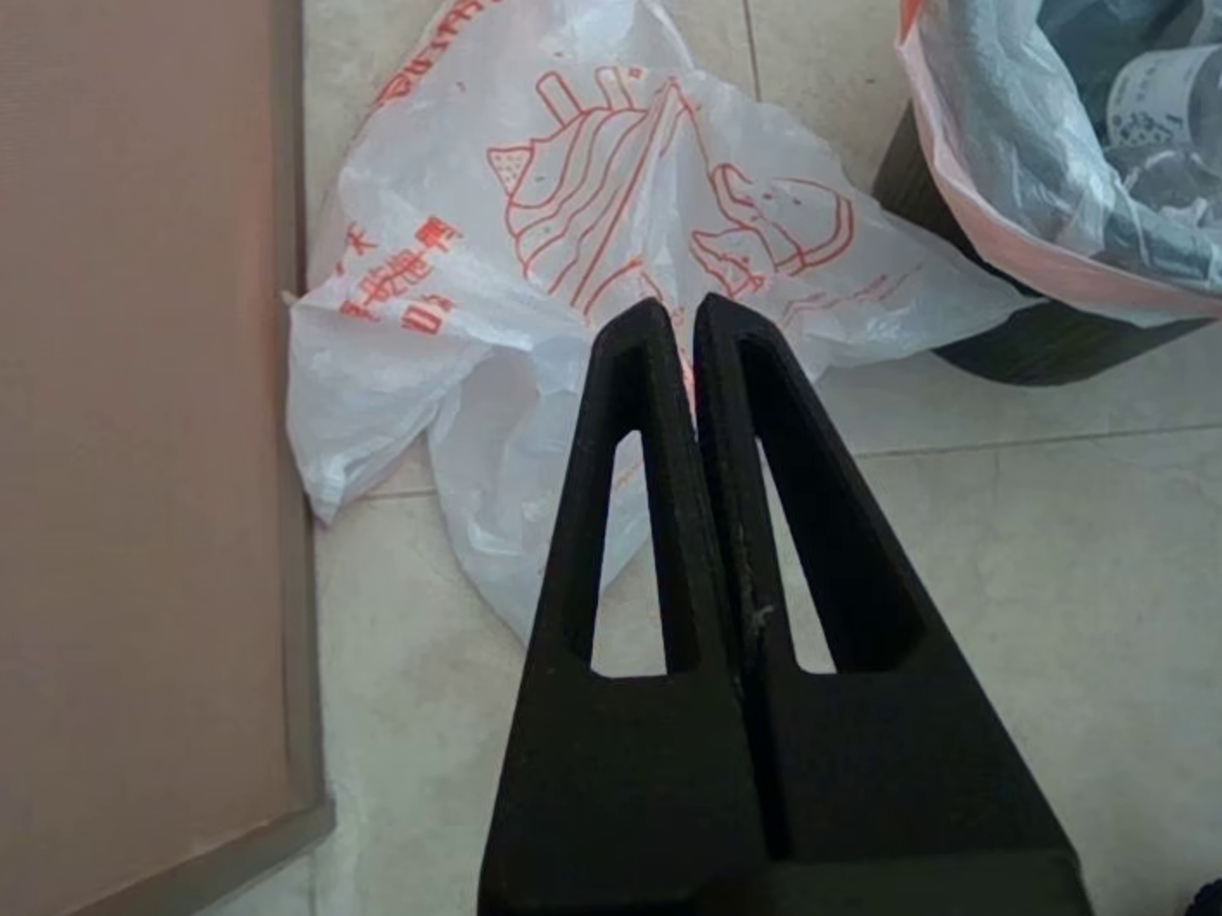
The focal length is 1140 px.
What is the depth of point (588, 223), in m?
0.66
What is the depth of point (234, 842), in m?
0.51
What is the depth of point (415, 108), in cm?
65.5
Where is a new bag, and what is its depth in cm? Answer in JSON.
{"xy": [557, 199], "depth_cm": 66.4}
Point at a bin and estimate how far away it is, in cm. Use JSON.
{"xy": [1024, 343], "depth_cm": 63.8}
